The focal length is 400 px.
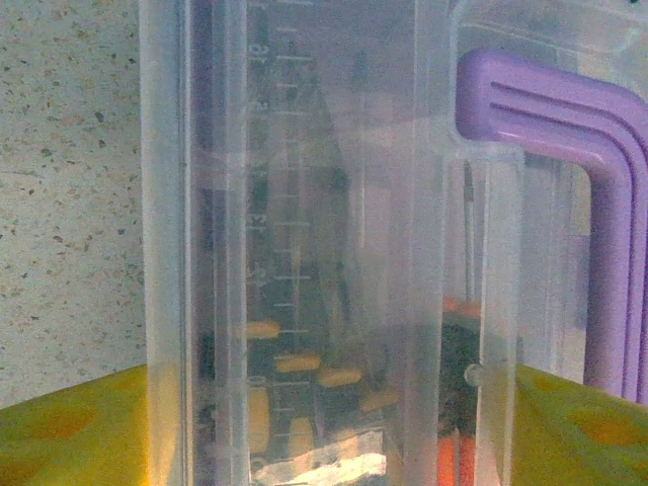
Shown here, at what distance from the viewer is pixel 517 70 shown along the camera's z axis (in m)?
0.097

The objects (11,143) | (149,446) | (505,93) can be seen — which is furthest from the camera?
(11,143)

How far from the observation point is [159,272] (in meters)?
0.081

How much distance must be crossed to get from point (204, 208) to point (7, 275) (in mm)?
139

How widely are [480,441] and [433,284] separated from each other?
0.115 feet

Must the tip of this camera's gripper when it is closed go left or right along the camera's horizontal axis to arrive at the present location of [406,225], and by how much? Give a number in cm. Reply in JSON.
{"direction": "right", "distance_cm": 1.8}

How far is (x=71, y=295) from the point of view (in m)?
0.174

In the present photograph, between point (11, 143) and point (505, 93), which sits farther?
point (11, 143)

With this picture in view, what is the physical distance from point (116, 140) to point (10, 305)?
0.276 ft

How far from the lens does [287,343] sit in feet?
0.282

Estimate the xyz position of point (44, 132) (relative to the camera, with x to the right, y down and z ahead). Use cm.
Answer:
(-12.0, -4.7, 16.7)

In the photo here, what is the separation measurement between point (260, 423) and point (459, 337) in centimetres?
4.7

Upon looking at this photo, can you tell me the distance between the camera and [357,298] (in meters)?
0.091

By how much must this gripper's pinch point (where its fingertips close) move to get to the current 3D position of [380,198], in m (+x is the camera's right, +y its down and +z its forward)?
(0.012, -0.045, 0.001)

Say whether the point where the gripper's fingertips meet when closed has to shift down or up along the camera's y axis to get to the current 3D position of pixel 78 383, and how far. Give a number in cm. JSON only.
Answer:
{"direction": "down", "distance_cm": 3.0}

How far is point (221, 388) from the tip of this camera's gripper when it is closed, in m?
0.026

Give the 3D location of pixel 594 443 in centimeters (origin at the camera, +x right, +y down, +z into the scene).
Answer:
(4.2, 3.1, 6.0)

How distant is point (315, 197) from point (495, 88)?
0.053 m

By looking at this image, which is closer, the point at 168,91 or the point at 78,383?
the point at 168,91

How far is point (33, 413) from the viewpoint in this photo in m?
0.070

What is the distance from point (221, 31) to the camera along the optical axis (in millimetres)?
85

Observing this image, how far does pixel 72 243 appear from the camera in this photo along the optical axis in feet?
0.567

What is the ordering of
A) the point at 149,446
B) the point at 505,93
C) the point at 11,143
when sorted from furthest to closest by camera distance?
the point at 11,143 → the point at 505,93 → the point at 149,446

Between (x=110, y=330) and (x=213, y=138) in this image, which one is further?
(x=110, y=330)

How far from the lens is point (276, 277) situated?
8.6 centimetres

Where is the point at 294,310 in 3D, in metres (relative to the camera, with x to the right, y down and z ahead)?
(-0.007, 0.015, 0.087)
